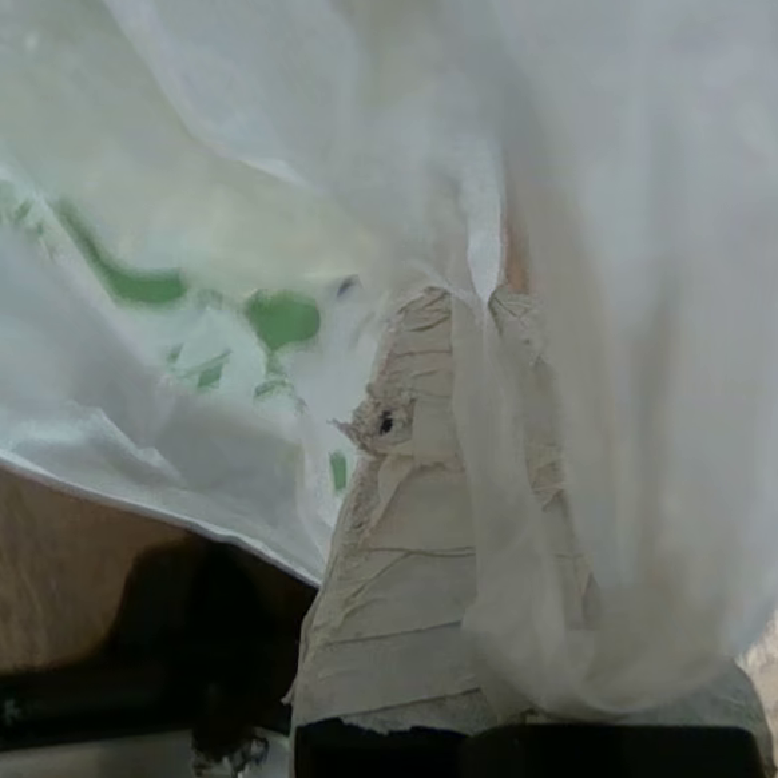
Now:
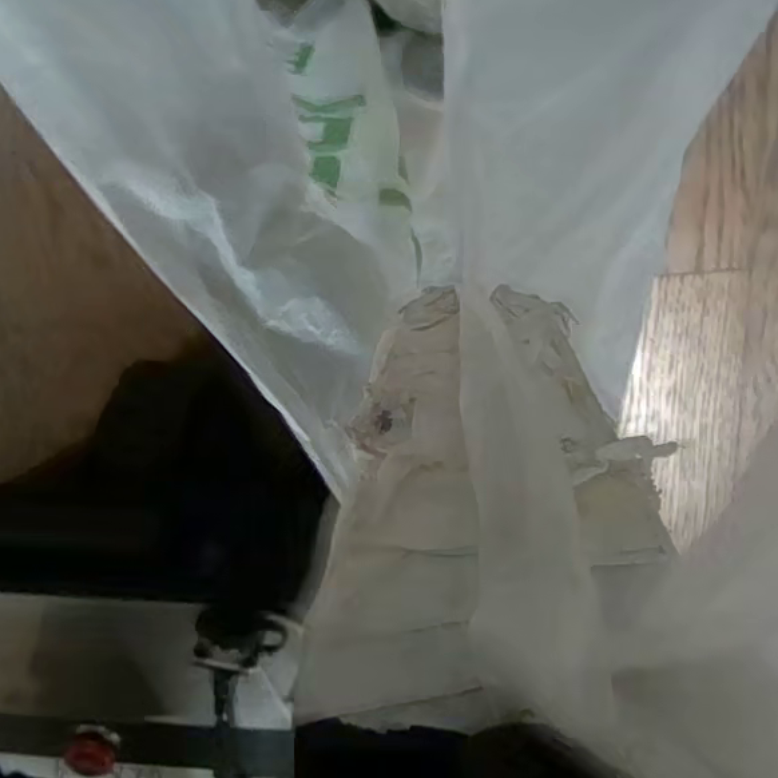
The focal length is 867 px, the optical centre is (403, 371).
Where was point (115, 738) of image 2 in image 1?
out of view
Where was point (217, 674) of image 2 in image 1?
out of view
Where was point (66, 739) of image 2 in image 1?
out of view
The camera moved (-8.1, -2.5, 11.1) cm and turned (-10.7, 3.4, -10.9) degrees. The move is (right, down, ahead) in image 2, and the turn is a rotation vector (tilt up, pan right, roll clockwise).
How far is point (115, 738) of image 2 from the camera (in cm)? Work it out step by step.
Match in image 1: out of view, so can't triangulate
Estimated depth ~ 46.8 cm
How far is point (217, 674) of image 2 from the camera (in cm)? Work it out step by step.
Match in image 1: out of view, so can't triangulate
Estimated depth ~ 41.4 cm
